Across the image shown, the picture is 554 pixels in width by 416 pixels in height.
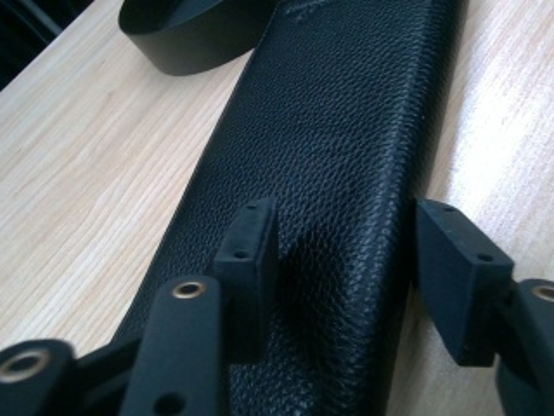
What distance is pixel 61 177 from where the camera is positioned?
0.839ft

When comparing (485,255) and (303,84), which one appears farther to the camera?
(303,84)

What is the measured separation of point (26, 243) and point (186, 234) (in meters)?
0.15

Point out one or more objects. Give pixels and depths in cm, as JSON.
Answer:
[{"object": "wallet", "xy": [341, 113], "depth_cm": 12.1}]

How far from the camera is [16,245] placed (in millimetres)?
237

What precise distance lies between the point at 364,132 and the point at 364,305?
0.05 m

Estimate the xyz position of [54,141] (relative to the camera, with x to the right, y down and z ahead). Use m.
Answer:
(-0.164, -0.049, 0.293)

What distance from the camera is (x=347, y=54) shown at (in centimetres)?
14.3

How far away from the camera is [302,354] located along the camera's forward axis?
3.28 inches

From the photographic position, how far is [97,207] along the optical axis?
21.4cm

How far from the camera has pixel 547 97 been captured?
0.374ft

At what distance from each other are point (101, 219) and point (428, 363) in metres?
0.18

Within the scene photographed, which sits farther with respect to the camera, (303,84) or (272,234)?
(303,84)

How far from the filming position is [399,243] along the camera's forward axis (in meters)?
0.09

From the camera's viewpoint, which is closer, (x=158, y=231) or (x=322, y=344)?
(x=322, y=344)

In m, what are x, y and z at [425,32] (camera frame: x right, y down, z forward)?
(0.052, -0.062, 0.128)

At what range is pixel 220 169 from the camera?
14.4 centimetres

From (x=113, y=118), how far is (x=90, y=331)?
154 millimetres
